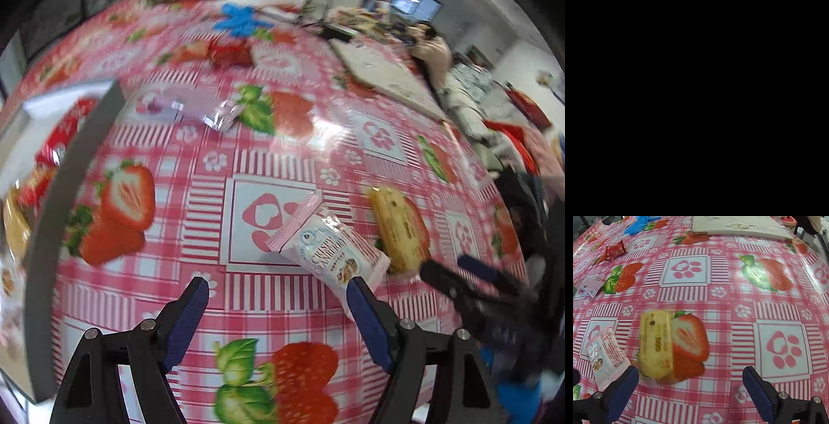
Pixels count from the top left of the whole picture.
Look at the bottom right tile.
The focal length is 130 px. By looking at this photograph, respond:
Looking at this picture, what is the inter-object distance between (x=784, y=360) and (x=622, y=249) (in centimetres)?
36.6

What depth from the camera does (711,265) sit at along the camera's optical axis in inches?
7.79

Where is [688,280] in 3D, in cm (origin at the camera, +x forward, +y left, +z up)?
(18.6, 1.7, 5.6)

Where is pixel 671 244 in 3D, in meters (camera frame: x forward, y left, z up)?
(0.242, 0.058, 0.156)

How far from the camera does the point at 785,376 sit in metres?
0.12

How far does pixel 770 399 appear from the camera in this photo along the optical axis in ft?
0.20

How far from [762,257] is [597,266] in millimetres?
379

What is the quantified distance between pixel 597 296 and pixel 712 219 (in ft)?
1.04

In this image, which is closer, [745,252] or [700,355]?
[700,355]

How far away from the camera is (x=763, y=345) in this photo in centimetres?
13.4

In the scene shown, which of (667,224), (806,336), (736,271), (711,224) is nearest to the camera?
(806,336)

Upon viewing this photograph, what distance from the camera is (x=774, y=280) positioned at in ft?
0.58

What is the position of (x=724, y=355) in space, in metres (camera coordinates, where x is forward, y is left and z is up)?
(0.134, -0.025, -0.035)

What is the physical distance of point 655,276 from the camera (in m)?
0.20

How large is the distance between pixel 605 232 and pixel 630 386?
0.72m

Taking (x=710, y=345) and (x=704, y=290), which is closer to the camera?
(x=710, y=345)

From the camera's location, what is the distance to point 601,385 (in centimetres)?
11.1

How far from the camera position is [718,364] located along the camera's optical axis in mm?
130

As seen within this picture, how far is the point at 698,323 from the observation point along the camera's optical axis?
153mm

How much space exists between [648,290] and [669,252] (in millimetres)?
95

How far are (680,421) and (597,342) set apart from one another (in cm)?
14.2

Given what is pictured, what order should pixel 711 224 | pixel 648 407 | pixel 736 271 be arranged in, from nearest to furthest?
pixel 648 407 → pixel 736 271 → pixel 711 224

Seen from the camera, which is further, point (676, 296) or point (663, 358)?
point (676, 296)
